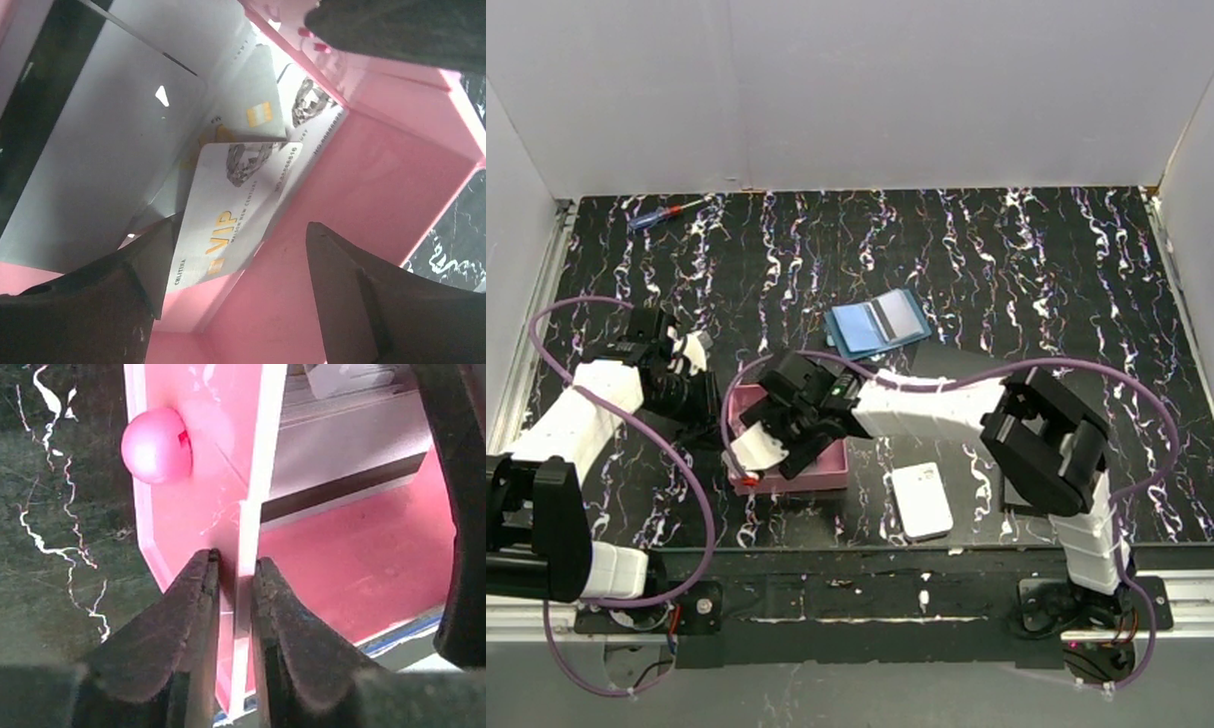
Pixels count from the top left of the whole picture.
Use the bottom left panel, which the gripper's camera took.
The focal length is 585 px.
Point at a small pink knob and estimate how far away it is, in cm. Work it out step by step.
Position in the image: (156, 445)
Edges: (148, 411), (164, 485)
Apparent size = √((164 - 148)² + (485 - 411)²) = 76 px
Real size ≈ 1.7 cm
Depth = focal length × real size / apparent size = 585 × 1.7 / 76 = 13.1 cm
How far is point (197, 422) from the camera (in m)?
0.13
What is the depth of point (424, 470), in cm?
23.3
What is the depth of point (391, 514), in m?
0.22
